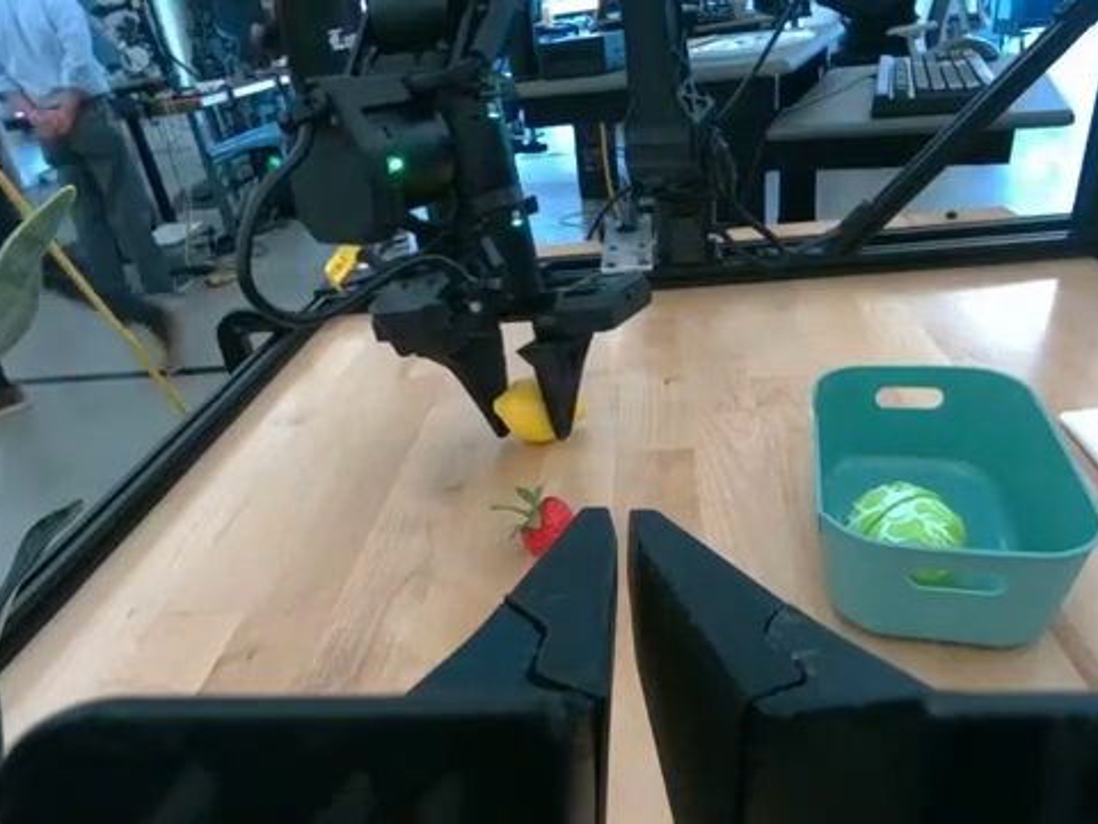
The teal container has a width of 12.8 cm.
